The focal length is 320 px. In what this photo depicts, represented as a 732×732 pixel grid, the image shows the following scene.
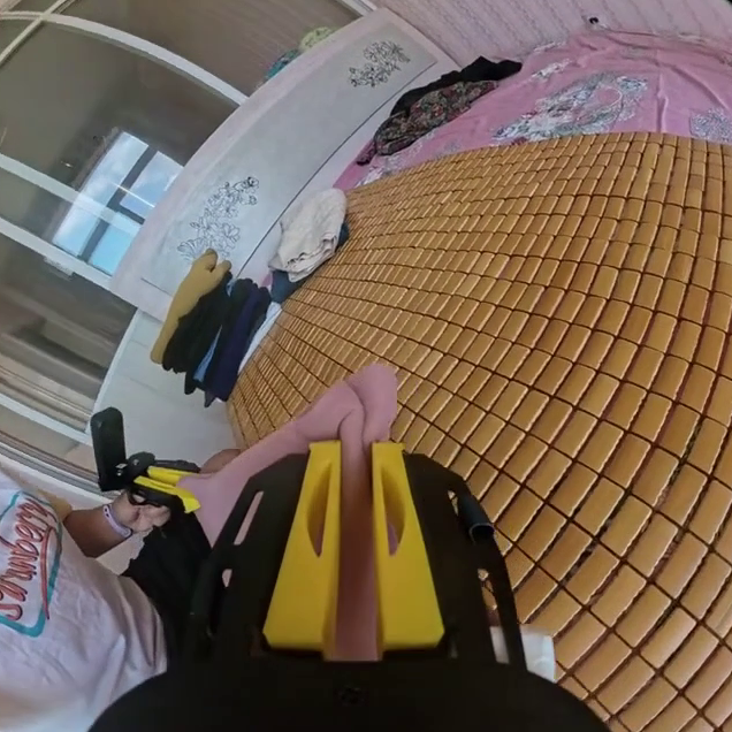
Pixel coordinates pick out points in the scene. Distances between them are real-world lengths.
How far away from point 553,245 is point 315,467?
0.371 m

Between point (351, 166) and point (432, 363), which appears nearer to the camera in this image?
point (432, 363)

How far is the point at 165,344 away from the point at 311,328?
0.439 meters

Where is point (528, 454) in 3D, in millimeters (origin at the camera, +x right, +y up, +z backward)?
(131, -65, -232)

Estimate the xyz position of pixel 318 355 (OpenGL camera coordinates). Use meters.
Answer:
(-0.084, 0.021, -0.569)

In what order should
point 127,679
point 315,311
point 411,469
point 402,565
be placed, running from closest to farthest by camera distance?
point 402,565, point 411,469, point 127,679, point 315,311

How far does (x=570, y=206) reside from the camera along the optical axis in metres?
0.343

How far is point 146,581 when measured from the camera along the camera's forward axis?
0.369 meters

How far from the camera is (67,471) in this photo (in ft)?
3.716

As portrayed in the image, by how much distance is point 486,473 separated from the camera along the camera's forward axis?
24.8 cm

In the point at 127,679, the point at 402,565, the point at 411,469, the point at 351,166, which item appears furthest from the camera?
the point at 351,166

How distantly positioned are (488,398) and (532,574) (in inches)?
6.25

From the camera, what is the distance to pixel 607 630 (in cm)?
12.0

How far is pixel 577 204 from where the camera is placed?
0.335 meters

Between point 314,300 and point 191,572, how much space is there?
1.981ft

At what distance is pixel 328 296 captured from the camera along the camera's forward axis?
688 millimetres

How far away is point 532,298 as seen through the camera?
1.030ft

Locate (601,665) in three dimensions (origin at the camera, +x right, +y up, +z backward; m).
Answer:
(0.153, -0.171, -0.107)

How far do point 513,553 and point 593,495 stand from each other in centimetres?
7.2

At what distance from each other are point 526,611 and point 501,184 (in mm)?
565

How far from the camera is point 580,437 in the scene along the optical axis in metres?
0.210

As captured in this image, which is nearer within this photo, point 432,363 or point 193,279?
point 432,363

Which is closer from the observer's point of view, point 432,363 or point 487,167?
point 432,363
